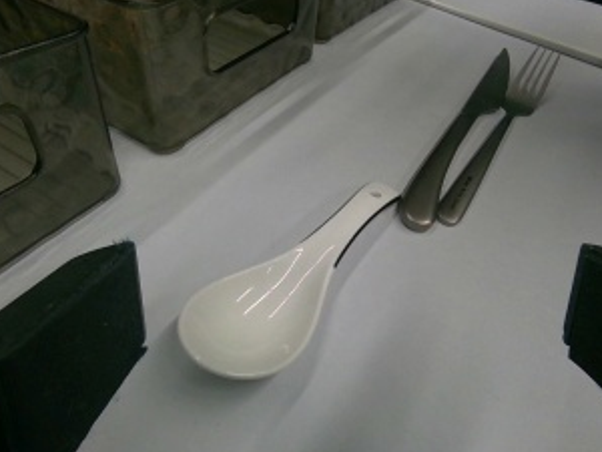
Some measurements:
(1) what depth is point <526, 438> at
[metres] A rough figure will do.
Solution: 0.15 metres.
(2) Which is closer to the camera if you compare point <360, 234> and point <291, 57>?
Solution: Point <360, 234>.
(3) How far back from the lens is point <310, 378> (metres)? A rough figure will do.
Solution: 0.16 metres.
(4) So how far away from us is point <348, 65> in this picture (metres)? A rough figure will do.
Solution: 0.32 metres.
